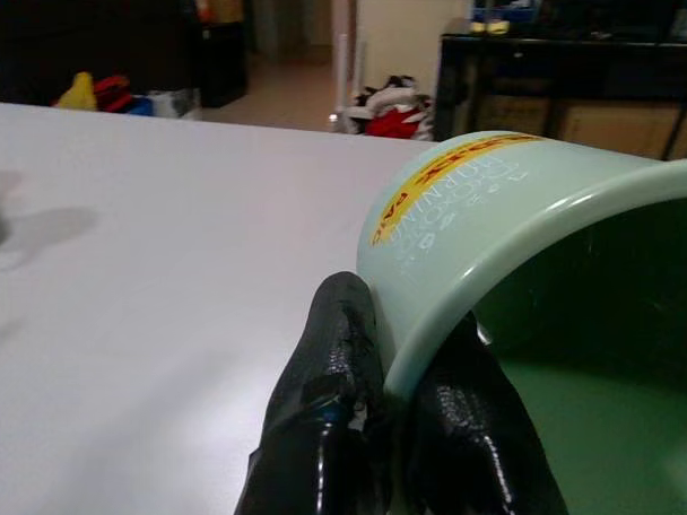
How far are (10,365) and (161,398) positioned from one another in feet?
0.35

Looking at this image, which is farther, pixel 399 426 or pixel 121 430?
pixel 121 430

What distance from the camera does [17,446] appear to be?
0.24 metres

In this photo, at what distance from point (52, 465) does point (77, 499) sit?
27 mm

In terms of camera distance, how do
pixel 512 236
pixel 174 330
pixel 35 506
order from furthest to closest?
pixel 174 330 → pixel 35 506 → pixel 512 236

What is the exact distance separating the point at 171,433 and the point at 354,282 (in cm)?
20.4

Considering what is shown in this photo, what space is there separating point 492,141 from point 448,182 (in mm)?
17

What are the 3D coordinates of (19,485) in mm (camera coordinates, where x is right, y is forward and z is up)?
(-155, 222, -109)

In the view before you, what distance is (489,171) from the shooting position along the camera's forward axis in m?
0.09

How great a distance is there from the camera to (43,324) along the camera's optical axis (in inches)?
12.65

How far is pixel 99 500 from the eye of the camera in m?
0.21

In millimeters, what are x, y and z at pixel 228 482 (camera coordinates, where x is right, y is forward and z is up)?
(-55, 220, -108)

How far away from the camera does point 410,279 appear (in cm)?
7.9

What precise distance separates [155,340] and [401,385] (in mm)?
278

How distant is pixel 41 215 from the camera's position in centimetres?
45.7

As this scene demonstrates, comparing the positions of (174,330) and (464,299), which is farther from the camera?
(174,330)

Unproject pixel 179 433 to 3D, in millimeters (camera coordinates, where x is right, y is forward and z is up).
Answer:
(-87, 245, -93)

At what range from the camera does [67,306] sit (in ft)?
1.11

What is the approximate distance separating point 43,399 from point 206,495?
4.85 inches

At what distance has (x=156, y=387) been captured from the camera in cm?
27.1

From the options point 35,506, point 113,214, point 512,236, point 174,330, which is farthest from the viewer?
point 113,214

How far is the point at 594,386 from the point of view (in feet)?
0.42

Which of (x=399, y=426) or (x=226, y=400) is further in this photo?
(x=226, y=400)
